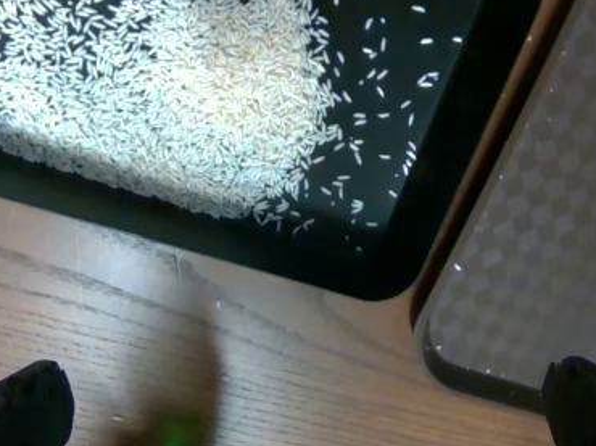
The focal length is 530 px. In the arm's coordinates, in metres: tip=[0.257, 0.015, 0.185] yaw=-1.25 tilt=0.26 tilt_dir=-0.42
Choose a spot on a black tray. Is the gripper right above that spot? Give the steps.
Black tray: pixel (313, 256)
Where the gripper would land: (239, 171)
Error right in the image ~ 0.041 m
Error up in the image ~ -0.050 m
Image right, in the arm's axes = (cos(yaw), sin(yaw)) = (cos(-1.25), sin(-1.25)) = (0.315, -0.949)
Image up, in the arm's axes = (-sin(yaw), cos(yaw)) = (0.949, 0.315)
Move = error right * image right + error up * image up = 0.041 * (0.315, -0.949) + (-0.050) * (0.949, 0.315) = (-0.035, -0.055) m
Goal = tip + move = (0.257, 0.015) + (-0.035, -0.055) = (0.222, -0.040) m
Length of the move = sqrt((-0.035)**2 + (-0.055)**2) = 0.065 m
Lined up (within 0.02 m)? 0.065 >= 0.02, so no
